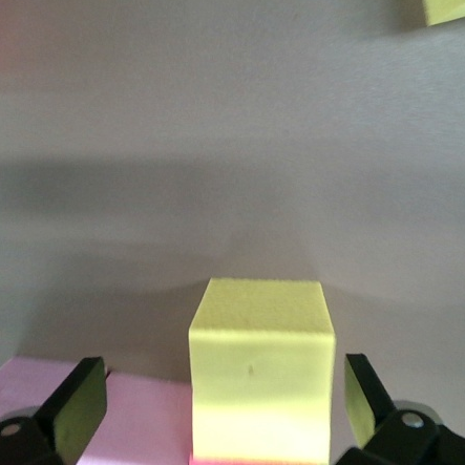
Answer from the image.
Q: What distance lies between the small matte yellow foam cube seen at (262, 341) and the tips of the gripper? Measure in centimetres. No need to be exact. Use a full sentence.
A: The straight-line distance between the gripper tips and the small matte yellow foam cube seen at (262, 341) is 2 centimetres.
